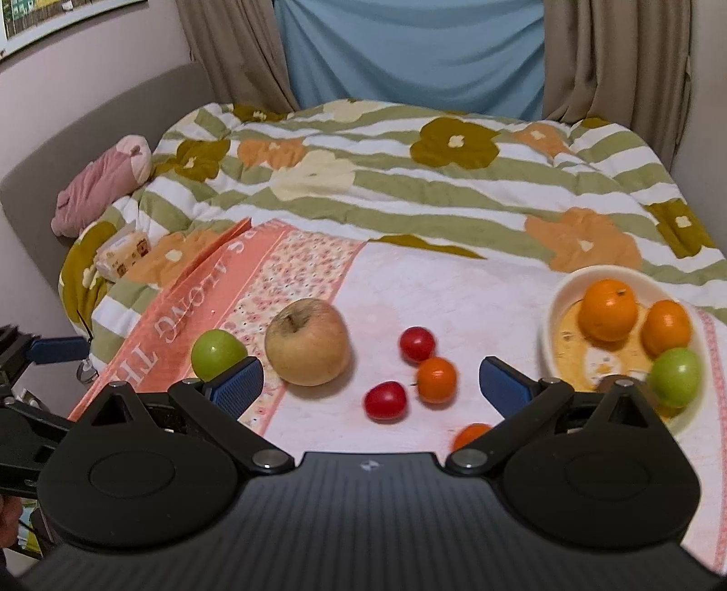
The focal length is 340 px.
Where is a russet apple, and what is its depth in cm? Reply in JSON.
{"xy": [306, 339], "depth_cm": 24.9}
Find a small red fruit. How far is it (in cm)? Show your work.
Position in the image: (417, 343)
Edges: (402, 351), (433, 336)
Apparent span = sqrt((433 - 402)^2 + (351 - 336)^2) = 34 px
Real span: about 3.0 cm
Depth = focal length * real span / apparent span = 340 * 3.0 / 34 = 30.0 cm
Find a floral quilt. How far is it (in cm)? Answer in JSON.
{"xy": [559, 197], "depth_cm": 69.8}
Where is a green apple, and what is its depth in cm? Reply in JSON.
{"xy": [216, 352], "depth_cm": 26.6}
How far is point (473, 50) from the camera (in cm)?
111.8
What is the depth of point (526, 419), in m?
0.07
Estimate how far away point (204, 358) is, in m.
0.26
